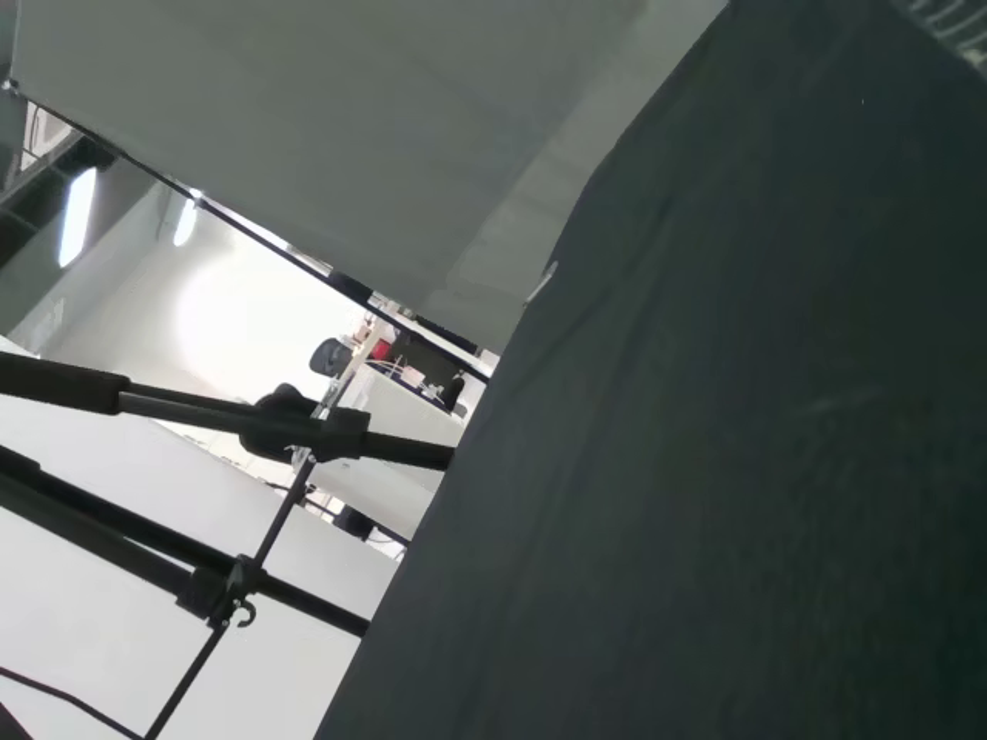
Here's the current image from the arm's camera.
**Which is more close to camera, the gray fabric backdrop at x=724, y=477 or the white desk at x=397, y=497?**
The gray fabric backdrop is closer.

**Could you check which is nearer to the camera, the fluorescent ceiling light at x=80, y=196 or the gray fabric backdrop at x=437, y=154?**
The gray fabric backdrop is closest.

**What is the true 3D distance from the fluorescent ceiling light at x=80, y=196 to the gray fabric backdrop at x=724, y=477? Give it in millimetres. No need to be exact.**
Somewhere around 7437mm.

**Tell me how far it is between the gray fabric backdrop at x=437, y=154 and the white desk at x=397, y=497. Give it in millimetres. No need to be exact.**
~1237mm

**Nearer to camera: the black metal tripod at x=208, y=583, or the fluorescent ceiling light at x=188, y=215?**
That's the black metal tripod.

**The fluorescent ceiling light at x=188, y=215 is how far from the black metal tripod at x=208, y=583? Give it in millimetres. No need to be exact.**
They're about 6846mm apart.

